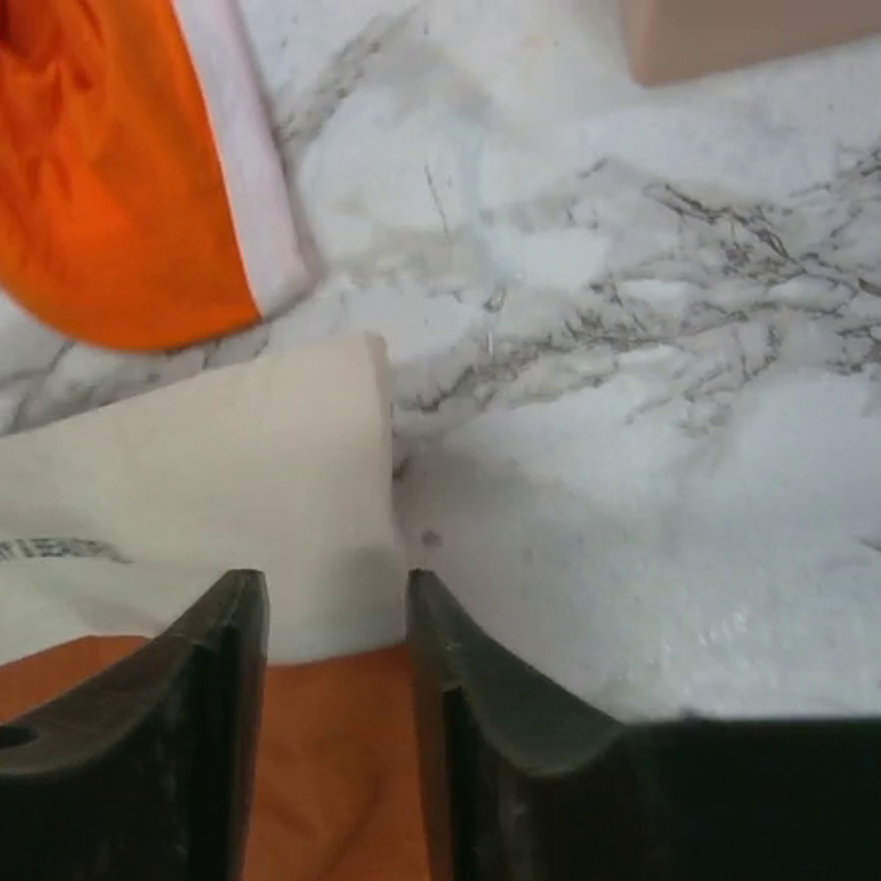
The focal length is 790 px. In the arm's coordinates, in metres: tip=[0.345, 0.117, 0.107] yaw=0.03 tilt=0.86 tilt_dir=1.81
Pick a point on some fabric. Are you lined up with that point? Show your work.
Fabric: pixel (81, 141)
Spot straight below the gripper: (381, 565)
Gap right in the picture ≈ -0.095 m
Gap up in the picture ≈ 0.120 m
Picture right, in the arm's axes = (cos(yaw), sin(yaw)) = (cos(0.03), sin(0.03)) = (1.000, 0.030)
Picture up, in the arm's axes = (-sin(yaw), cos(yaw)) = (-0.030, 1.000)
Move = gap right × picture right + gap up × picture up = -0.095 × (1.000, 0.030) + 0.120 × (-0.030, 1.000) = (-0.099, 0.117) m
Target = tip + move = (0.345, 0.117) + (-0.099, 0.117) = (0.246, 0.234) m
Distance to move = √((-0.099)² + 0.117²) = 0.153 m
Lined up (within 0.02 m)? 0.153 ≥ 0.02, so no
